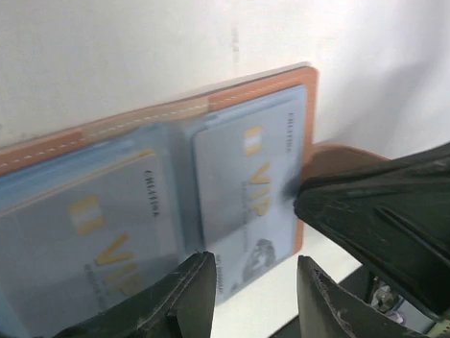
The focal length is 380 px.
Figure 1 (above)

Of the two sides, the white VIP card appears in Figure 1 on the left.
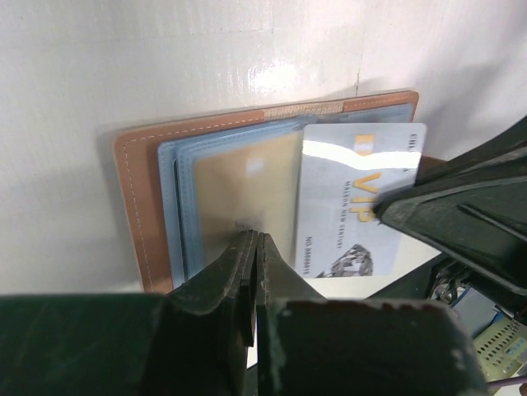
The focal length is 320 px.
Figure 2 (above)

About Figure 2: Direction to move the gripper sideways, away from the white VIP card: left.
